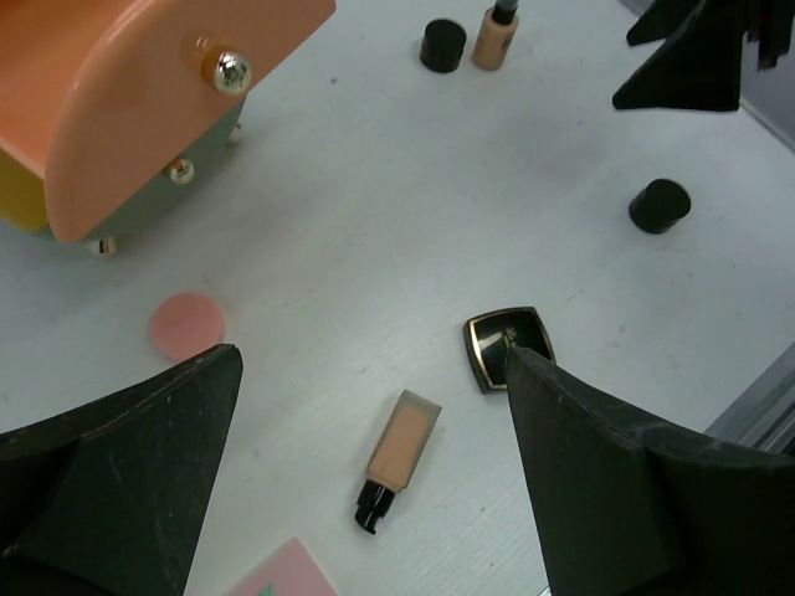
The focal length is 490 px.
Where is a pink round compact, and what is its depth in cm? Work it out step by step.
Pixel: (186, 328)
Edge pixels: (152, 341), (219, 307)
Size in the image = sqrt((219 - 152)^2 + (341 - 307)^2) = 75 px
Actual size ≈ 5.6 cm
Depth = focal length * actual size / size in the image = 490 * 5.6 / 75 = 36.6 cm
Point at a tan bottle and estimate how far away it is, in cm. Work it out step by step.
Pixel: (501, 21)
Edge pixels: (481, 27), (511, 39)
Size in the image = sqrt((511 - 481)^2 + (39 - 27)^2) = 32 px
Actual size ≈ 3.4 cm
Depth = focal length * actual size / size in the image = 490 * 3.4 / 32 = 52.1 cm
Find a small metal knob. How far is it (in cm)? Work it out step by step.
Pixel: (225, 67)
Edge pixels: (217, 90), (236, 52)
Size in the image = sqrt((236 - 217)^2 + (90 - 52)^2) = 42 px
Actual size ≈ 2.0 cm
Depth = focal length * actual size / size in the image = 490 * 2.0 / 42 = 23.3 cm
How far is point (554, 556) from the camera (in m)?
0.107
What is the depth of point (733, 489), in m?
0.051
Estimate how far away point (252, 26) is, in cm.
24.2
